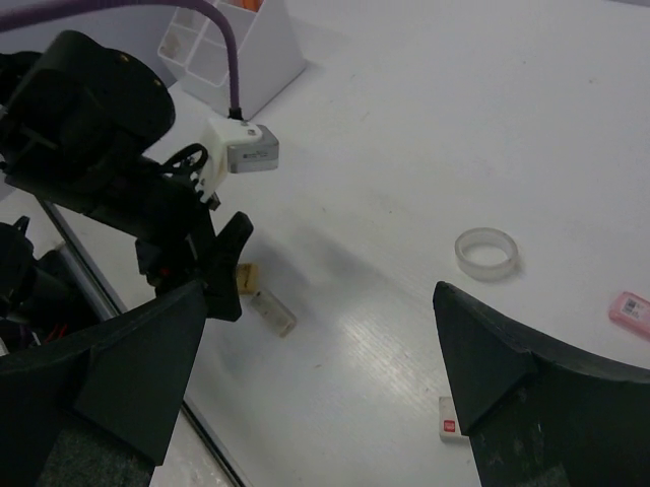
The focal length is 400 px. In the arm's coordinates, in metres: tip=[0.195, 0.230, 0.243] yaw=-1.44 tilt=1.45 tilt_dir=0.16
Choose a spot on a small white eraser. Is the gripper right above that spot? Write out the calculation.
Small white eraser: pixel (450, 430)
Going straight down, the gripper lands at: (406, 406)
Gap right in the image: about 0.033 m
Gap up in the image: about -0.022 m
Image right, in the arm's axes = (cos(yaw), sin(yaw)) = (cos(-1.44), sin(-1.44)) = (0.130, -0.991)
Image up, in the arm's axes = (-sin(yaw), cos(yaw)) = (0.991, 0.130)
Move = gap right * image right + gap up * image up = 0.033 * (0.130, -0.991) + (-0.022) * (0.991, 0.130) = (-0.018, -0.036) m
Target = tip + move = (0.195, 0.230) + (-0.018, -0.036) = (0.177, 0.194) m
Length of the move = sqrt((-0.018)^2 + (-0.036)^2) = 0.040 m
Lined up (within 0.02 m)? 0.040 >= 0.02, so no
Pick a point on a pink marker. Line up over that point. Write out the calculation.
Pink marker: pixel (631, 309)
Going straight down, the gripper lands at: (406, 406)
Gap right in the image: about 0.184 m
Gap up in the image: about 0.058 m
Image right, in the arm's axes = (cos(yaw), sin(yaw)) = (cos(-1.44), sin(-1.44)) = (0.130, -0.991)
Image up, in the arm's axes = (-sin(yaw), cos(yaw)) = (0.991, 0.130)
Move = gap right * image right + gap up * image up = 0.184 * (0.130, -0.991) + 0.058 * (0.991, 0.130) = (0.081, -0.175) m
Target = tip + move = (0.195, 0.230) + (0.081, -0.175) = (0.276, 0.055) m
Length of the move = sqrt(0.081^2 + (-0.175)^2) = 0.193 m
Already lined up (within 0.02 m)? 0.193 >= 0.02, so no
